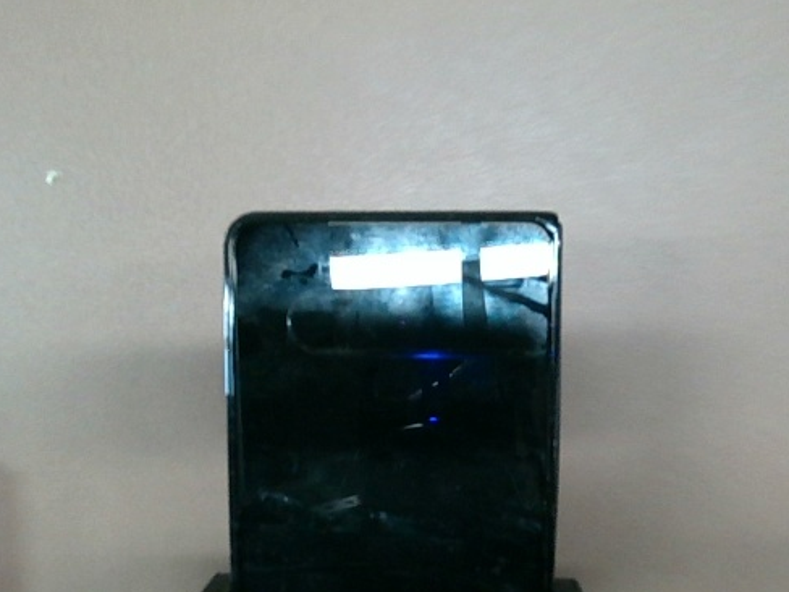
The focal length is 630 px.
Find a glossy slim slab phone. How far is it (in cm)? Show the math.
Location: (392, 338)
Endpoints: (230, 478), (555, 478)
Apparent size = 555 - 230 = 325 px
Real size ~ 6.9 cm
Distance from the camera = focal length * real size / apparent size = 630 * 6.9 / 325 = 13.4 cm
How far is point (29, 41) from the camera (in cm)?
16.5
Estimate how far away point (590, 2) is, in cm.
16.1
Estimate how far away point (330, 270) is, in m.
0.13
